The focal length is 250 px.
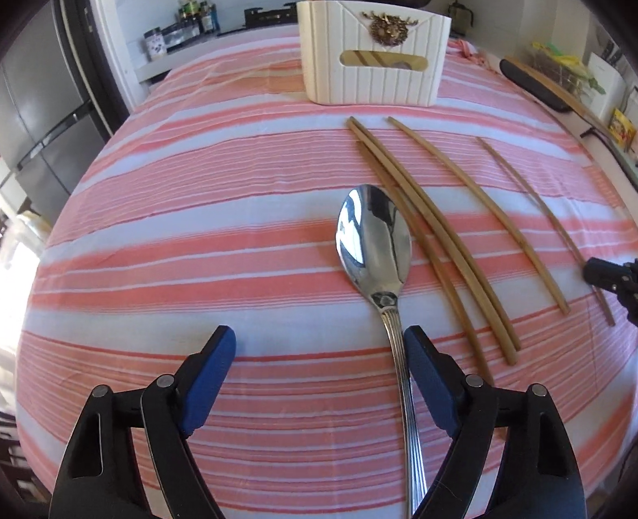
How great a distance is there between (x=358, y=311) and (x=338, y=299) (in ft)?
0.038

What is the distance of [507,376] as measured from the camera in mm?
97

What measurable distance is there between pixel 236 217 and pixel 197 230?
0.095ft

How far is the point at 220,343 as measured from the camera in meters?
0.094

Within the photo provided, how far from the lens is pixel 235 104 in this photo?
10.04 inches

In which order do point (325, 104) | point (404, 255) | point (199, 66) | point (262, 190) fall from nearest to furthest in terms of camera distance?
point (404, 255), point (262, 190), point (325, 104), point (199, 66)

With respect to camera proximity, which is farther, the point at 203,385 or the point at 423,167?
the point at 423,167

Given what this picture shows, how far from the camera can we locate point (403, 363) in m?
0.107

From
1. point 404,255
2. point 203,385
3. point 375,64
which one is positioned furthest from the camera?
point 375,64

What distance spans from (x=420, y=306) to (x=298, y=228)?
8.4 cm

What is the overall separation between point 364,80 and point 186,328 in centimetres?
27.6

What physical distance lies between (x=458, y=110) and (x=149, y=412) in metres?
0.384

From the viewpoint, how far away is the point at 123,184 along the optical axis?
0.643 feet

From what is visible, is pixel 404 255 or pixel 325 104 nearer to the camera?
pixel 404 255

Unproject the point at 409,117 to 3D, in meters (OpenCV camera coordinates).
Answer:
(0.097, -0.153, 0.226)

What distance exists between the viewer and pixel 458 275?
0.131 metres

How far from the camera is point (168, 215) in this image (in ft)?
0.545

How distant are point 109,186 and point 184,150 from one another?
0.102 metres

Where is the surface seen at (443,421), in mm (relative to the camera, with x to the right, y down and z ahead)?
(42, 54, 63)

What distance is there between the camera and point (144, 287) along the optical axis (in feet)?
0.444

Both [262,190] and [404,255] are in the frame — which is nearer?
[404,255]

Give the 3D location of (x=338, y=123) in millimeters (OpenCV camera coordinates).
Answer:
(19, -130, 216)

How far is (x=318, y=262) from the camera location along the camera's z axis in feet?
0.460
